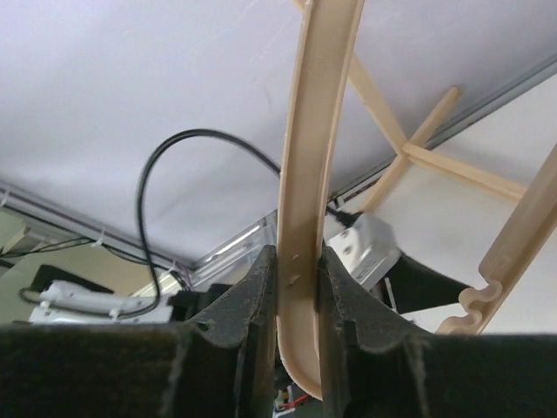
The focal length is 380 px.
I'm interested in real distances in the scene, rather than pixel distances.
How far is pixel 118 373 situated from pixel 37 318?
461mm

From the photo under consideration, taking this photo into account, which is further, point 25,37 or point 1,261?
point 1,261

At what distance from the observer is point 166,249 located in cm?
81.4

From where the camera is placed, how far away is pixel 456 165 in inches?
20.79

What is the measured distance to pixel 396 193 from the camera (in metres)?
0.604

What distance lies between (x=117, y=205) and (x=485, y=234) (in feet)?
1.980

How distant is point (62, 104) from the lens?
53.2 cm

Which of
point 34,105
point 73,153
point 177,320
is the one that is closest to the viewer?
point 177,320

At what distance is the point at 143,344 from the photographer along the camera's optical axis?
0.033m

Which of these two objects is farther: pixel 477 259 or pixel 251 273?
pixel 477 259

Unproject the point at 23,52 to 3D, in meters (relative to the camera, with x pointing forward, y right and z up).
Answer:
(0.474, -0.308, 0.190)

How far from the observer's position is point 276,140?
0.637 meters

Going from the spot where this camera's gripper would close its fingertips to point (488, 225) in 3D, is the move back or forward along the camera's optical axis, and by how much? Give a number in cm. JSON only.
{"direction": "forward", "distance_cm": 34.0}

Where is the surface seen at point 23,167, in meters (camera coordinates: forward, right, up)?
(0.602, -0.391, 0.064)

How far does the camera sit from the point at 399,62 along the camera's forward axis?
56.0cm

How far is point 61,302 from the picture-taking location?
1.358 feet

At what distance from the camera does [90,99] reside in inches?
20.95

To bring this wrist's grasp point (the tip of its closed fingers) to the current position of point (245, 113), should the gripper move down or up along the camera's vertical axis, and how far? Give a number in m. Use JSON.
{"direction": "up", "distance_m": 0.165}

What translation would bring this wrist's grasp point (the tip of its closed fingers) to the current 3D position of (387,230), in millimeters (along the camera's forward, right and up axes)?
(111, 68, 2)

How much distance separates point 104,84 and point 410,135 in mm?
498

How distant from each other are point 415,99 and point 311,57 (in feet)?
1.894

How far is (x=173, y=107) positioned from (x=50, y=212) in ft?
0.967

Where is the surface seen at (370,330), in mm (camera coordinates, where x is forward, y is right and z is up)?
(71, 18, -23)

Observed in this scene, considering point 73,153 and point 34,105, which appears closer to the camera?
point 34,105

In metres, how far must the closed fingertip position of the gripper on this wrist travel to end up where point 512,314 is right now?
0.403

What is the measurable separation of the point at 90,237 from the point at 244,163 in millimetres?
314

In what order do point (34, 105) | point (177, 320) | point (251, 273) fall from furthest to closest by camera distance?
point (34, 105), point (177, 320), point (251, 273)
